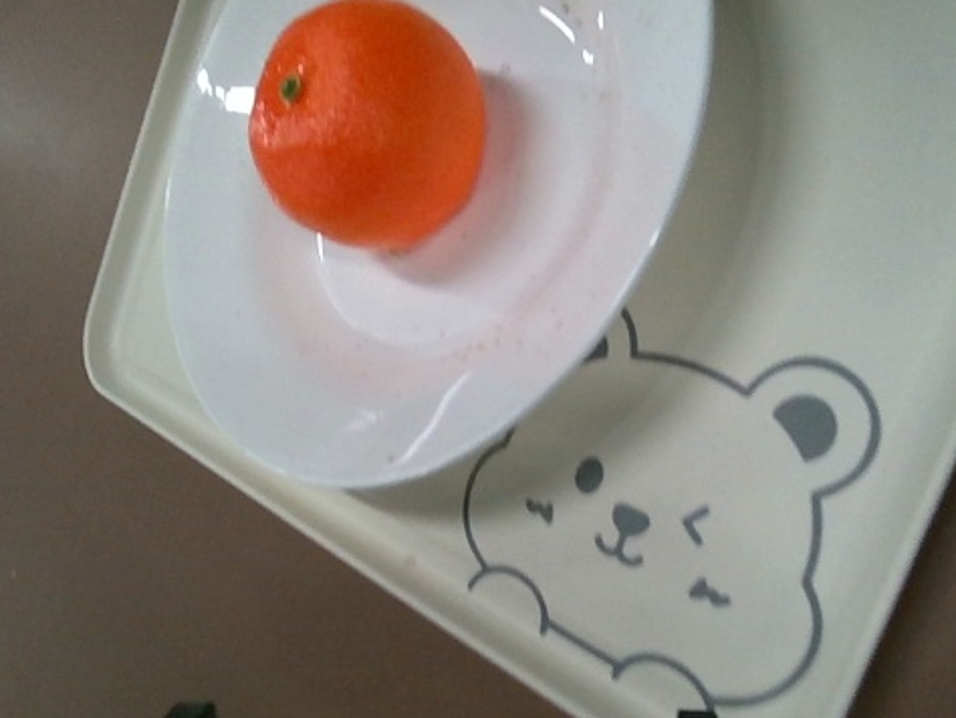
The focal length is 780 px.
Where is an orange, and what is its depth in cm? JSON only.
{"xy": [370, 124], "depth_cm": 21.9}
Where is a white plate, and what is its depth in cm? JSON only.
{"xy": [458, 357], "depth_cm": 24.9}
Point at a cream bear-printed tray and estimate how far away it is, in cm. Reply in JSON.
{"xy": [944, 317], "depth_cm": 17.4}
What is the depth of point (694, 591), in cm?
19.9
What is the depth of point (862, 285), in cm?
18.5
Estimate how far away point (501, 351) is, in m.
0.233
